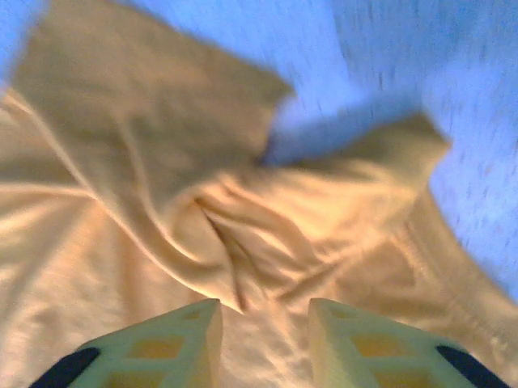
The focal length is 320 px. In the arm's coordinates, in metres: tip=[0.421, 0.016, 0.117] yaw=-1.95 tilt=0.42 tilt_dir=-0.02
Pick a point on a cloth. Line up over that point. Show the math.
Cloth: at (142, 209)
Spot straight below the gripper: (288, 247)
Gap right in the image ≈ -0.084 m
Gap up in the image ≈ 0.021 m
Image right, in the arm's axes = (cos(yaw), sin(yaw)) = (cos(-1.95), sin(-1.95)) = (-0.370, -0.929)
Image up, in the arm's axes = (-sin(yaw), cos(yaw)) = (0.929, -0.370)
Move = gap right × image right + gap up × image up = -0.084 × (-0.370, -0.929) + 0.021 × (0.929, -0.370) = (0.051, 0.070) m
Target = tip + move = (0.421, 0.016) + (0.051, 0.070) = (0.472, 0.086) m
Distance to move = √(0.051² + 0.070²) = 0.087 m
Already lined up (within 0.02 m)? 0.087 ≥ 0.02, so no
